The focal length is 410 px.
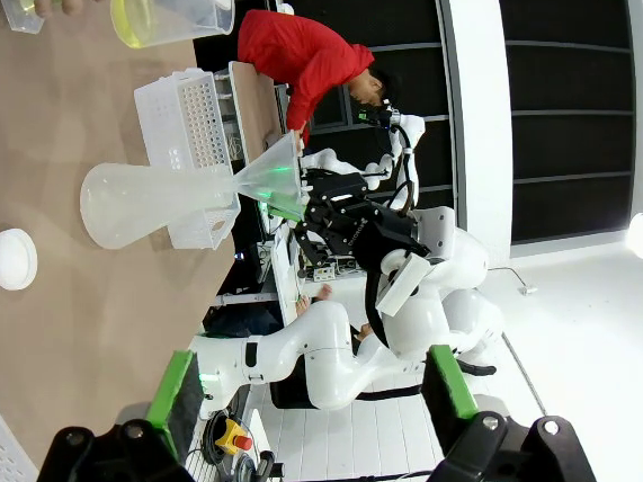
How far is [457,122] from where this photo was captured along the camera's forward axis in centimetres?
453.6

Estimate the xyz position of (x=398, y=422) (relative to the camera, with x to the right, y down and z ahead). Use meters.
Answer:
(0.636, 1.492, 3.091)

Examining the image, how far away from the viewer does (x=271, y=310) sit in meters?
2.567

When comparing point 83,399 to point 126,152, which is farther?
point 126,152

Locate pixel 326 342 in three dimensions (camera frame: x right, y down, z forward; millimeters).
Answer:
(10, 218, 855)

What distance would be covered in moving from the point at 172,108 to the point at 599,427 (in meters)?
3.570

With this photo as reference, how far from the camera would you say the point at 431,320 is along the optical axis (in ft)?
1.848

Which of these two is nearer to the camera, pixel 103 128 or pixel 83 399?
pixel 83 399

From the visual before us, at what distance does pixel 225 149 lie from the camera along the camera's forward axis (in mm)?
773

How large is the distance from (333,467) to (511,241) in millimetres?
3772

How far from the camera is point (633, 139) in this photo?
4.206 meters

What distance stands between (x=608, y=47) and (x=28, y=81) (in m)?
5.631

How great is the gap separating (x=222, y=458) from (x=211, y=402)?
0.209 m

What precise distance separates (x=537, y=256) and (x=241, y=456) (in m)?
5.207

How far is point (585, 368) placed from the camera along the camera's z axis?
313.2 cm

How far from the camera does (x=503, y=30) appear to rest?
153.17 inches

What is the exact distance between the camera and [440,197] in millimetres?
5184

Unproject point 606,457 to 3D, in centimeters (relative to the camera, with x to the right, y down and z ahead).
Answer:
(216.4, 162.2, 221.7)

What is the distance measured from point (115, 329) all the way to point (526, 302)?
4.685 meters

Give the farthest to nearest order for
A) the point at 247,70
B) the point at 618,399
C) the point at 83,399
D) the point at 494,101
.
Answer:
the point at 494,101 → the point at 618,399 → the point at 247,70 → the point at 83,399

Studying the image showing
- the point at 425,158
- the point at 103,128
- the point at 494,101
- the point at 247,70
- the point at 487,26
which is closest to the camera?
the point at 103,128

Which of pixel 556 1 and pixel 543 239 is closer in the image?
pixel 556 1

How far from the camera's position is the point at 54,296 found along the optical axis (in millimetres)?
340
